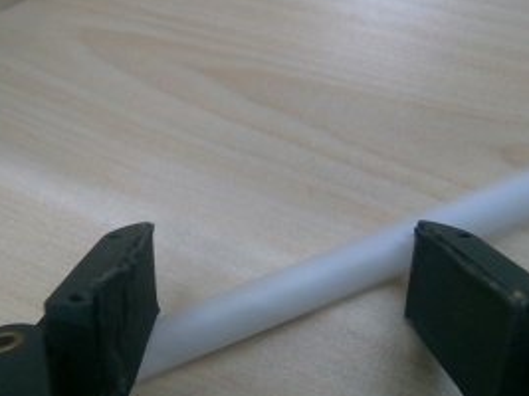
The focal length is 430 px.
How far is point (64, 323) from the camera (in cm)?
6.4
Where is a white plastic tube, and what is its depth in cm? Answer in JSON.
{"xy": [359, 264], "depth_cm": 10.7}
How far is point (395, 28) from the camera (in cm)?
14.7
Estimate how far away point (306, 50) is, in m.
0.146
